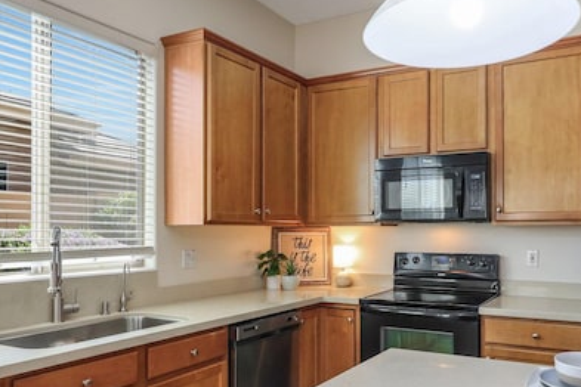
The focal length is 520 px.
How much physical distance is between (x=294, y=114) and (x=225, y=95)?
2.35 ft

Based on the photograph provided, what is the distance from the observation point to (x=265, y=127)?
3.24 m

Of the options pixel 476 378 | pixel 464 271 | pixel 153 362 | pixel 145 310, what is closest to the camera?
pixel 476 378

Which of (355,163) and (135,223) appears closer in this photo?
(135,223)

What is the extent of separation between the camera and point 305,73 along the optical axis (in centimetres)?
409

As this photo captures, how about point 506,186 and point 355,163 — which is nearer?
point 506,186

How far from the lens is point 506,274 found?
3111mm

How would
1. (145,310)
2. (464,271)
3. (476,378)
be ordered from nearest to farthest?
1. (476,378)
2. (145,310)
3. (464,271)

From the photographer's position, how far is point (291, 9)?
12.7ft

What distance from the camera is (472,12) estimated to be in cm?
127

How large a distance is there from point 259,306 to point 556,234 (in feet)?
5.97

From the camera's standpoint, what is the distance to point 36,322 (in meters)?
2.32

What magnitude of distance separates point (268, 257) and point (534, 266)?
1766 millimetres

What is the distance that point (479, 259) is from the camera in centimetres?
317

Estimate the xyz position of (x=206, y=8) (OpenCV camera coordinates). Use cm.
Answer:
(-49, -112, 333)

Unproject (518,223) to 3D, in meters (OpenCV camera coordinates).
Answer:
(1.31, 0.17, 2.83)

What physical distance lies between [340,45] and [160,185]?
1813 millimetres

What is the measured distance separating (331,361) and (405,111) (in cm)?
162

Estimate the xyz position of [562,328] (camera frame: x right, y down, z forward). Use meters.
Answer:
(1.33, 0.66, 2.34)

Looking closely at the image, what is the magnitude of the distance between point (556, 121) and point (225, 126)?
1.82 metres

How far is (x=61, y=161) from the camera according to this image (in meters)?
2.54

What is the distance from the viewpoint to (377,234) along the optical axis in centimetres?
365
